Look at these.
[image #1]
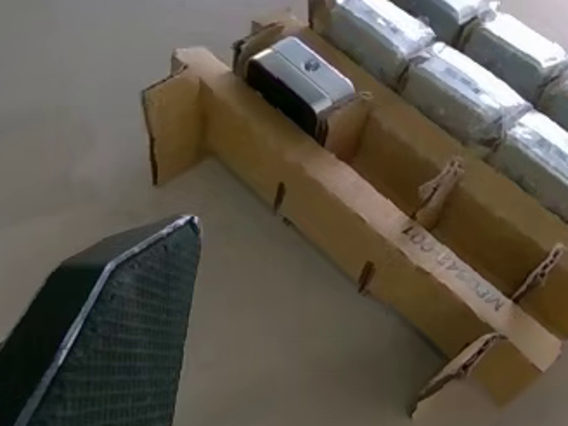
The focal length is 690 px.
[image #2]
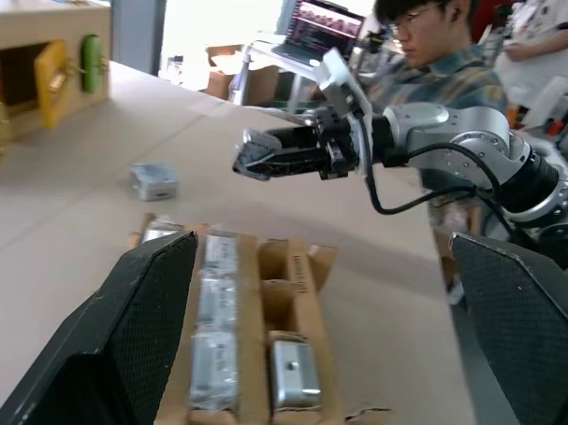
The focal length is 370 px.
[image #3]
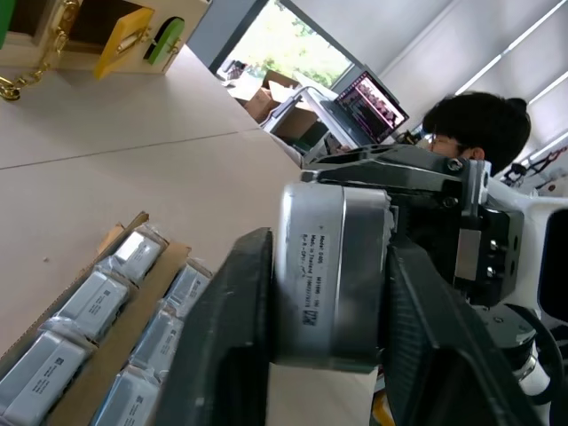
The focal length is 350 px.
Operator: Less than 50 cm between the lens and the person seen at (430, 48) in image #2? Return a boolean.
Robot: false
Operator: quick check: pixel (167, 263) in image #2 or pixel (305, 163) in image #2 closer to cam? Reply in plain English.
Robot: That's pixel (167, 263) in image #2.
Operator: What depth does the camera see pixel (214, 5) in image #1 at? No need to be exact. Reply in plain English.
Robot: Close to 35 cm.
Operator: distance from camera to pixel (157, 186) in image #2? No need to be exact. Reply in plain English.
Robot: Estimated at 38 cm.
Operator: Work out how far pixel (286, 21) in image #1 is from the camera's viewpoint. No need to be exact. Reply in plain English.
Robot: That's 30 cm.
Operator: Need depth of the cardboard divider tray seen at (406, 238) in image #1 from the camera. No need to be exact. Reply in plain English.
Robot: Somewhere near 24 cm.
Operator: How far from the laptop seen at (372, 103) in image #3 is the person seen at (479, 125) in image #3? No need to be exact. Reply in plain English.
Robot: approx 68 cm
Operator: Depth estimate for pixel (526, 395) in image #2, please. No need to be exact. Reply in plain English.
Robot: The camera is 7 cm from pixel (526, 395) in image #2.
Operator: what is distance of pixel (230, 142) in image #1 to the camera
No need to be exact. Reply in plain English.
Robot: Estimated at 28 cm.
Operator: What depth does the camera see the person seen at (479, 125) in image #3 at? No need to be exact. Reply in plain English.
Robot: Its depth is about 84 cm.
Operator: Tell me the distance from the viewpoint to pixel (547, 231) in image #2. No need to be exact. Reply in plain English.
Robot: I'd say 35 cm.
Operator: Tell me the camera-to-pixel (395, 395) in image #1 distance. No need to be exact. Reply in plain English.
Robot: 24 cm, roughly.
